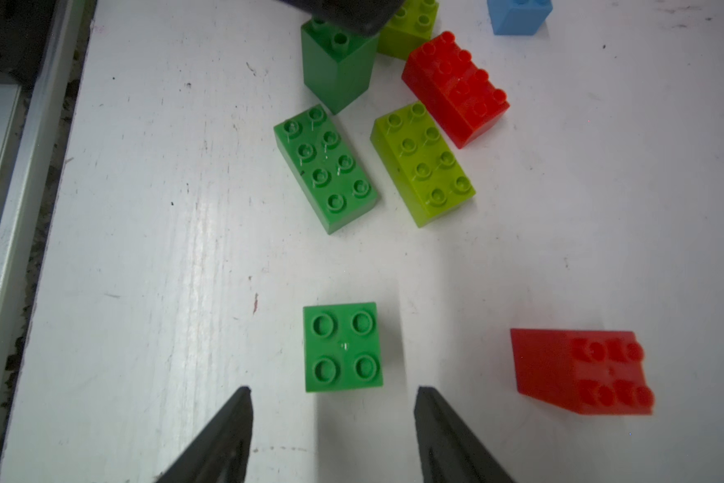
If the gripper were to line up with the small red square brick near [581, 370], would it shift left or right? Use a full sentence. Measured against the claw, the small red square brick near [581, 370] lies right.
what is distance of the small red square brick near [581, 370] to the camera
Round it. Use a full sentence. From the viewpoint of this photo, the small red square brick near [581, 370] is 12 cm away.
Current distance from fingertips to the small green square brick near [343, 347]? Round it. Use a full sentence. The straight-line distance between the gripper tips and the small green square brick near [343, 347] is 2 cm.
